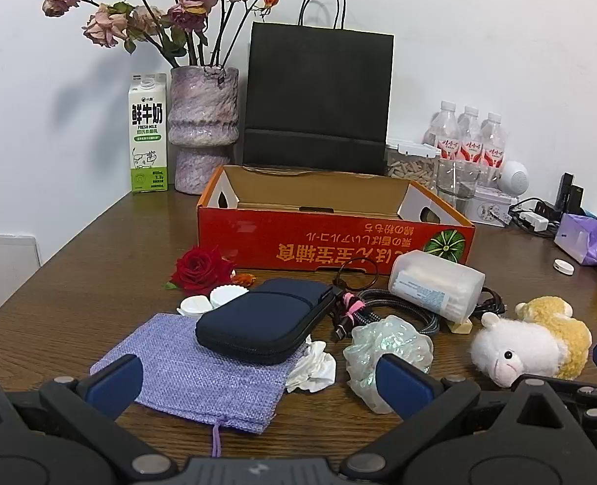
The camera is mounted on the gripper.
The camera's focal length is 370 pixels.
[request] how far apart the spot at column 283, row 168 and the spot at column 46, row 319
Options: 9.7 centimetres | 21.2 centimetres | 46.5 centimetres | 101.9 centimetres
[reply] 46.5 centimetres
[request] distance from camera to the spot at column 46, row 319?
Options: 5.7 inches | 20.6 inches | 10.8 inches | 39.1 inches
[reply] 10.8 inches
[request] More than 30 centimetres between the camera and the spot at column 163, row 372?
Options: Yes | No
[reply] No
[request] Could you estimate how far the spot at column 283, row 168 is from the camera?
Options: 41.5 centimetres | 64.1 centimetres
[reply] 64.1 centimetres
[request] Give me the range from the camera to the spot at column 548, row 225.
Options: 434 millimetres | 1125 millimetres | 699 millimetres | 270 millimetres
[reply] 699 millimetres
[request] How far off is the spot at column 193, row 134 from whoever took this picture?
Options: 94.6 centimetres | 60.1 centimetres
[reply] 60.1 centimetres
